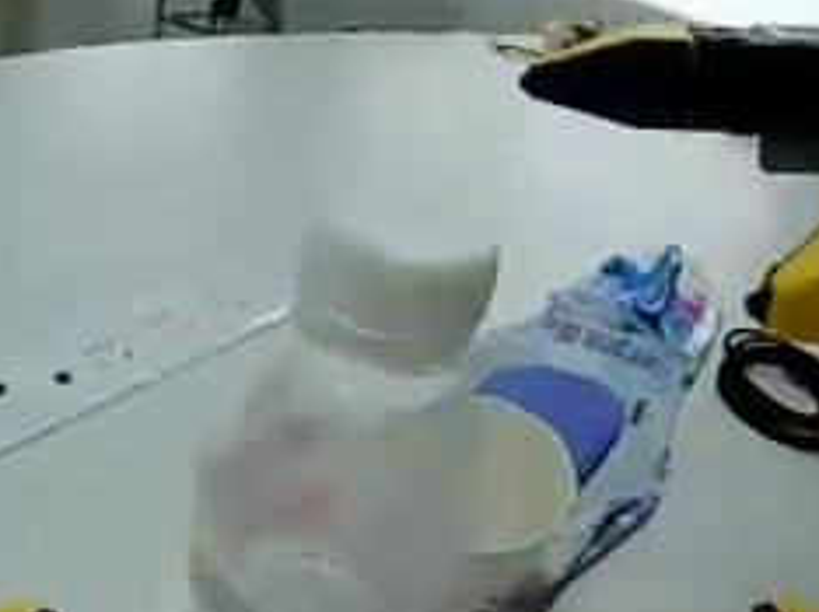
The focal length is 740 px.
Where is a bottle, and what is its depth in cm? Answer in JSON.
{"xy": [334, 484], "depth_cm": 12.0}
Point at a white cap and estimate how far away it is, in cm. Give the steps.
Location: (390, 309)
Edge pixels: (294, 285), (481, 314)
Size in pixels = √((481 - 294)² + (314 - 285)²) = 189 px
Physical size ≈ 3.0 cm
Depth = focal length · physical size / size in pixels = 740 · 3.0 / 189 = 11.7 cm
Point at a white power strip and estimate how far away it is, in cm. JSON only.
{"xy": [29, 389], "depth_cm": 31.1}
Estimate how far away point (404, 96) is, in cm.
96.1
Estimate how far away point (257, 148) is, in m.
0.656
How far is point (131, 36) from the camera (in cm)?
331.5
